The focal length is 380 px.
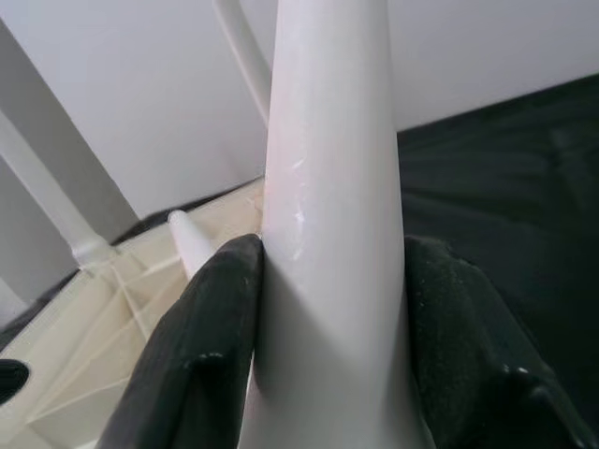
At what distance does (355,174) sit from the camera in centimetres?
8.5

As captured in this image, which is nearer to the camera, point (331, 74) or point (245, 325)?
point (245, 325)

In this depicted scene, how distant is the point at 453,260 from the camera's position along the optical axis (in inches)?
2.84

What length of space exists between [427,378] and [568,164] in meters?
0.381

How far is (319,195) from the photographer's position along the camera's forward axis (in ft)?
0.272

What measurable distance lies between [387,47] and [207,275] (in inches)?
3.01

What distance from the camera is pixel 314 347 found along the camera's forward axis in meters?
0.073

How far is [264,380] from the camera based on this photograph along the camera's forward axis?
0.252 feet

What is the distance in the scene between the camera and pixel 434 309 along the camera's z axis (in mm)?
68

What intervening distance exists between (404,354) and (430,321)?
1.0cm

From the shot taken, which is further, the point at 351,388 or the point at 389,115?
the point at 389,115

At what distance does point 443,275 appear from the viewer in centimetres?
6.9

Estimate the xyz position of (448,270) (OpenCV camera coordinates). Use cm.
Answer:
(2.7, 0.9, 6.9)

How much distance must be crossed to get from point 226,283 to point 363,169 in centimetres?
4.0

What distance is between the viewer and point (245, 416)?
3.03 inches

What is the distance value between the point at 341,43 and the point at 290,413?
8.5 centimetres

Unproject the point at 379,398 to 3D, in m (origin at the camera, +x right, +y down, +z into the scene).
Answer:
(0.015, 0.033, 0.070)

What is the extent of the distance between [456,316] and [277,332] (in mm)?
35

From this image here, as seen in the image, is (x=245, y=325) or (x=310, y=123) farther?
(x=310, y=123)

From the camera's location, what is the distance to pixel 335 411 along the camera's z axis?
0.070 metres

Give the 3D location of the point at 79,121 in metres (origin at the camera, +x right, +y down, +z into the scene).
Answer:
(-0.480, -0.215, 0.829)
